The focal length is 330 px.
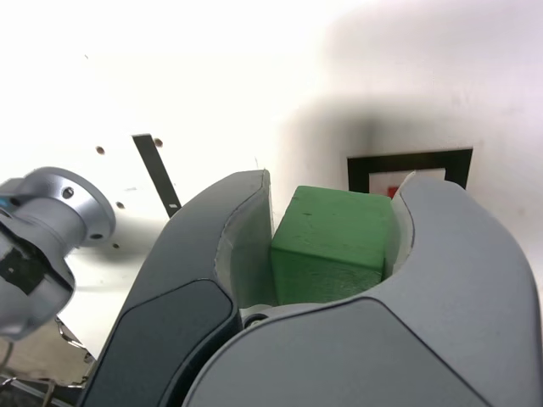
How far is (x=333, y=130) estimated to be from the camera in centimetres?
26.9

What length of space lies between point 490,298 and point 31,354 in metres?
2.884

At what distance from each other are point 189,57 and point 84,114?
0.396 feet

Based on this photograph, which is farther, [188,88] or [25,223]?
[25,223]

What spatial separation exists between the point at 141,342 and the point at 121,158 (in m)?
0.292

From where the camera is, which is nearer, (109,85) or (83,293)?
(109,85)

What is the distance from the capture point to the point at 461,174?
0.896 ft

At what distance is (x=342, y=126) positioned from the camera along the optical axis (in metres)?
0.266

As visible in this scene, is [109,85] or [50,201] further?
[50,201]

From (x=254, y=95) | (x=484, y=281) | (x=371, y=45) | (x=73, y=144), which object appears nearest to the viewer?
(x=484, y=281)

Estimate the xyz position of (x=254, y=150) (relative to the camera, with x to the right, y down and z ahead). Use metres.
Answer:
(-0.012, -0.047, 0.292)

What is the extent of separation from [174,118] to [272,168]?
0.315 feet

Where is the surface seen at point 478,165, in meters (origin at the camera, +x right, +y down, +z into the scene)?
(0.170, -0.031, 0.266)

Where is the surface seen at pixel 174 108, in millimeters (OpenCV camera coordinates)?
(-80, -81, 281)

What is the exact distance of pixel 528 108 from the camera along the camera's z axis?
235 millimetres

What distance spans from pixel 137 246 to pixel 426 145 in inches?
12.91

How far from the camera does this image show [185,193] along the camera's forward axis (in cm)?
33.5

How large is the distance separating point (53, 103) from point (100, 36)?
0.086 metres

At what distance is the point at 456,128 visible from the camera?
0.252m

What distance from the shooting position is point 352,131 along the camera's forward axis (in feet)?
0.877

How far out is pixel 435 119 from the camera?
25.0cm

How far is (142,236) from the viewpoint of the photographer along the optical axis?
0.384 meters

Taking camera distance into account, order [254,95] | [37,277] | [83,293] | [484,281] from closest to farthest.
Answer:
[484,281] < [254,95] < [37,277] < [83,293]
